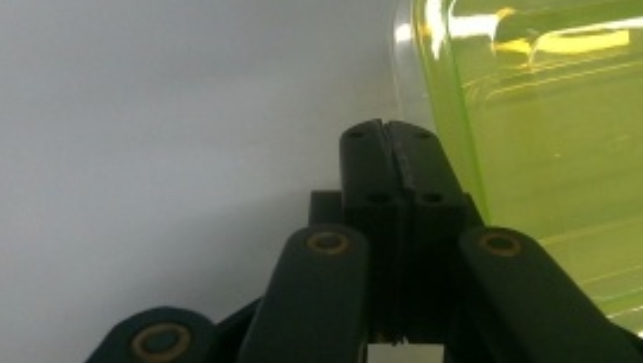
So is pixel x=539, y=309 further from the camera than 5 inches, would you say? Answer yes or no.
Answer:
No
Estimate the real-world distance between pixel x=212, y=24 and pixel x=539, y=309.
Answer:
11.6 centimetres
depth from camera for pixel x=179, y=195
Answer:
14.2 centimetres
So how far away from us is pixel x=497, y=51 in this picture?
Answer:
15.3 centimetres
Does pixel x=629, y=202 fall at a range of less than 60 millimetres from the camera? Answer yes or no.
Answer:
No
